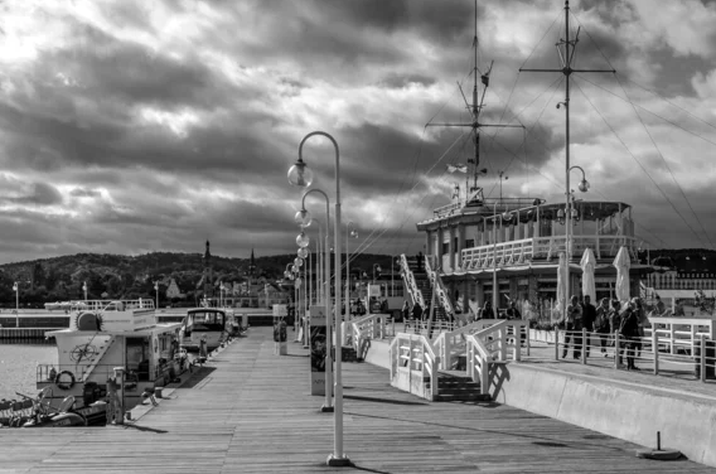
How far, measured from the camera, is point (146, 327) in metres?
37.9

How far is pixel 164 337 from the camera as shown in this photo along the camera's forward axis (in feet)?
131

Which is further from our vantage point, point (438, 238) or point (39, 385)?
point (438, 238)

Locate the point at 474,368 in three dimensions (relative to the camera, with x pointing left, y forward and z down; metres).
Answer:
(-3.16, 24.10, 3.58)

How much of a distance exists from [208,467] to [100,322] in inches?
888

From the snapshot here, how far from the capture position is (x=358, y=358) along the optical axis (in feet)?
136

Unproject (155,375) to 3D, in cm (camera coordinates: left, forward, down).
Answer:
(806, 3530, 550)

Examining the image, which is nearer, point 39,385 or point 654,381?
point 654,381

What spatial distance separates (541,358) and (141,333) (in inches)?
687

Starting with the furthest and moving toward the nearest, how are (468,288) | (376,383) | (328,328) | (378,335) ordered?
(468,288), (378,335), (376,383), (328,328)

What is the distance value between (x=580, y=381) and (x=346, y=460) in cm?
624

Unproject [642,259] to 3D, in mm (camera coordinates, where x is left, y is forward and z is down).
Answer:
(-14858, 46437, 1153)

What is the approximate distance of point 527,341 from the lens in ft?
80.1

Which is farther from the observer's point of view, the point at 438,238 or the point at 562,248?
the point at 438,238

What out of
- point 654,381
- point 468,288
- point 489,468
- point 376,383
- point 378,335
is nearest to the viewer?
point 489,468

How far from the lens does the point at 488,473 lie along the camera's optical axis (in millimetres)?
13323

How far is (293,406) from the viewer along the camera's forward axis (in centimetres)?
2297

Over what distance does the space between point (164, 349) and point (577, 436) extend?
26.4 metres

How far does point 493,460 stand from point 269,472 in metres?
3.64

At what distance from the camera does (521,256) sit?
46.7 meters

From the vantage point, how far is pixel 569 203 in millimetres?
37011

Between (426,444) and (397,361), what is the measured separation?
11.7m

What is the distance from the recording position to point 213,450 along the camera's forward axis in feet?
51.3
